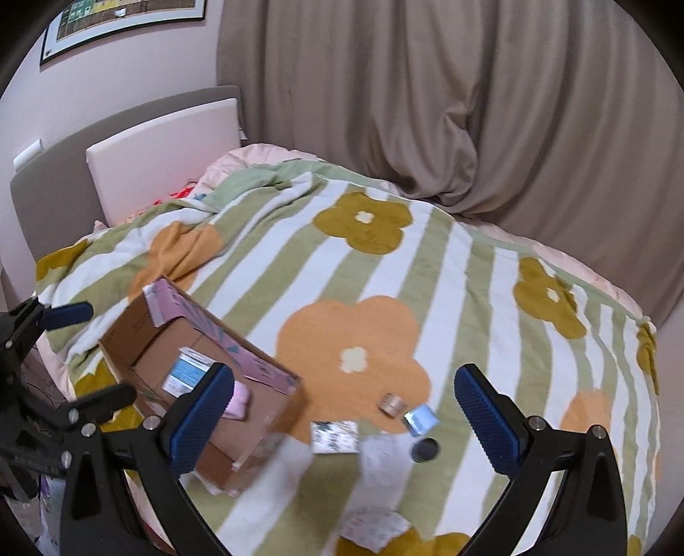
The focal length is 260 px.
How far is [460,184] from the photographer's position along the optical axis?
0.735 meters

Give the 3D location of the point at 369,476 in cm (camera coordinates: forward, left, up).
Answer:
(29.5, -3.8, -25.1)

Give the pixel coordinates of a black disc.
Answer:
(424,450)

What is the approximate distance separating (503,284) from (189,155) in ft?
3.704

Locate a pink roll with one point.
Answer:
(237, 404)

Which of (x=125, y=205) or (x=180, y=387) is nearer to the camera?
(x=180, y=387)

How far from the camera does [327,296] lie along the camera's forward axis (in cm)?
51.0

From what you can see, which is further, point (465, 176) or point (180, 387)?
point (465, 176)

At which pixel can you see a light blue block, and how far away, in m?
(421, 419), 0.333 m

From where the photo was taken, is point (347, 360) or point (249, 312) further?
point (249, 312)

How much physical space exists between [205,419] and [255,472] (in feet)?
0.972

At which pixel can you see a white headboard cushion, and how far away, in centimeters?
(163, 154), 68.9 centimeters

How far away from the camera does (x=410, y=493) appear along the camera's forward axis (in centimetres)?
28.0

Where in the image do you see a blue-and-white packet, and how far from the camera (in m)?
(188, 370), 0.352 m

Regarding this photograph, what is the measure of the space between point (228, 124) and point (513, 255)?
1.155 meters

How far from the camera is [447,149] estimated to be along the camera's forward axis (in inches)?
26.48

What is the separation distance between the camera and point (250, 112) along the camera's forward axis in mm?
979

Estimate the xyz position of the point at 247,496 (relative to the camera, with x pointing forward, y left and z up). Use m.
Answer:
(0.260, 0.128, -0.276)

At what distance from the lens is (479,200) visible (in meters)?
0.713

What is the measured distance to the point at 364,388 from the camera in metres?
0.387

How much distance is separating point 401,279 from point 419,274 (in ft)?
0.167

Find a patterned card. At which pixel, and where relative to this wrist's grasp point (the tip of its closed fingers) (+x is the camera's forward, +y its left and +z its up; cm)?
(334, 435), offset (19.3, 1.1, -15.9)

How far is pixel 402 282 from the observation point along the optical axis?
54.5cm
